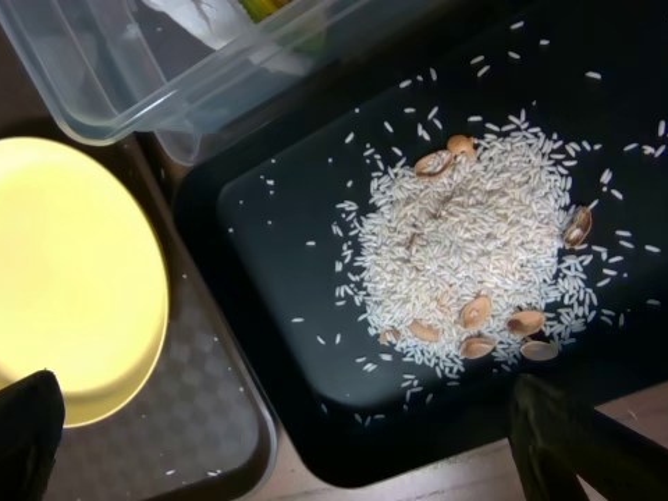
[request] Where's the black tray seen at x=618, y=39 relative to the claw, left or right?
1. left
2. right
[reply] 2
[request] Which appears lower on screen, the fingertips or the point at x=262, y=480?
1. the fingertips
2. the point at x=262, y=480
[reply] 2
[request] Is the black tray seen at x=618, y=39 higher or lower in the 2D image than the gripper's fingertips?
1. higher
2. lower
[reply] 1
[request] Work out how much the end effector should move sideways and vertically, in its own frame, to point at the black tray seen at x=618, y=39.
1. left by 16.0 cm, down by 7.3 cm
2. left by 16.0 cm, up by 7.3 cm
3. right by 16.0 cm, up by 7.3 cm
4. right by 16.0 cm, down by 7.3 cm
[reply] 3
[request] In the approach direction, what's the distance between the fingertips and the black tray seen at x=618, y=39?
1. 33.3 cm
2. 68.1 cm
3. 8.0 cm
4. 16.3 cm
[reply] 4
